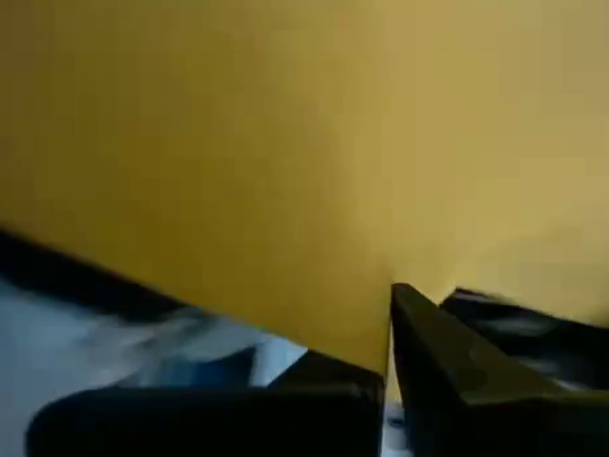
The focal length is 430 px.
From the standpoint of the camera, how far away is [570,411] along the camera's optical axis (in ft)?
0.10

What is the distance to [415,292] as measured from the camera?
95 millimetres

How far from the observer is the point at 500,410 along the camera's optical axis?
4.4 centimetres

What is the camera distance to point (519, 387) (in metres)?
0.05

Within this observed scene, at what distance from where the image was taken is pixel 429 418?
0.07 meters

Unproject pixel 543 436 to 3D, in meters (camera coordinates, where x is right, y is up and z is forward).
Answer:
(0.021, -0.018, 0.035)

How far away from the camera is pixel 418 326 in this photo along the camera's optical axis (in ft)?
0.25

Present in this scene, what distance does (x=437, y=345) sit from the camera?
0.07m

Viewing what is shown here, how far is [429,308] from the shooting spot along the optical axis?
0.278 feet

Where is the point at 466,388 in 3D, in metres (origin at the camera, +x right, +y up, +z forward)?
(0.022, -0.022, 0.056)

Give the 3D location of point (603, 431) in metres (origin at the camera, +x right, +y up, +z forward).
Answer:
(0.024, -0.016, 0.032)

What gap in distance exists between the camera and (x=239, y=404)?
0.113 feet
